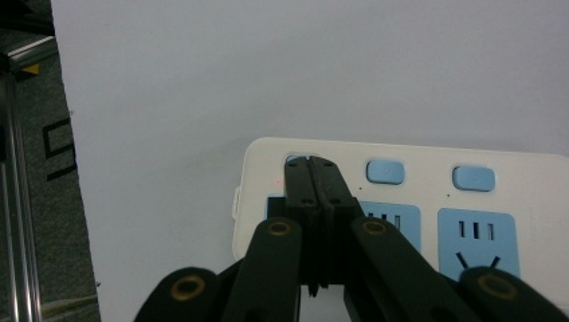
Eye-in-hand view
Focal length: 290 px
Input: Using the camera axes x right, y down, z forward, what are the x, y, z coordinates of the blue button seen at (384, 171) in cm?
Output: (5.0, 0.5, 14.6)
Input: Using the camera axes x right, y down, z forward, what are the x, y, z coordinates of the power strip in cm?
Output: (9.2, 2.1, 13.9)
